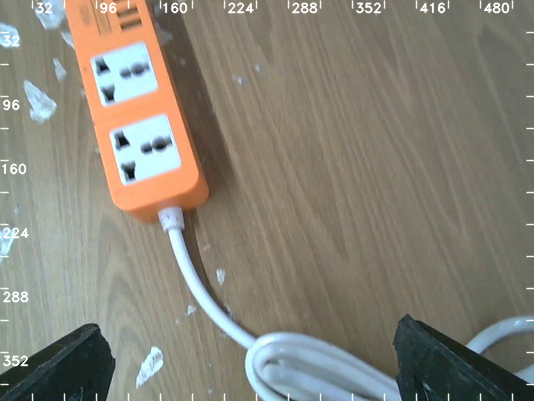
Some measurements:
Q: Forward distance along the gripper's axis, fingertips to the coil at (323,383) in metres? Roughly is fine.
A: 0.05
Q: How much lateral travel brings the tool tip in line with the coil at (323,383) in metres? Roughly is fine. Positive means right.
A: 0.03
